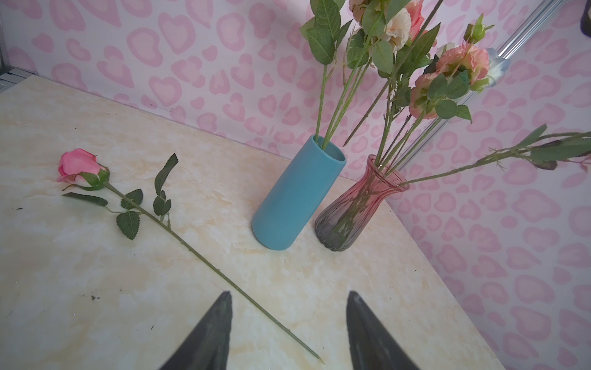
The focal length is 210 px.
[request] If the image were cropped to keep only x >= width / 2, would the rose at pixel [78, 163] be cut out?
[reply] yes
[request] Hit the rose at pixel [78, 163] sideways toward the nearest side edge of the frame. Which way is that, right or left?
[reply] left
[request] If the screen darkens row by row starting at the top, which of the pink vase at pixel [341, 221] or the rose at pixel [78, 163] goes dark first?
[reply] the rose
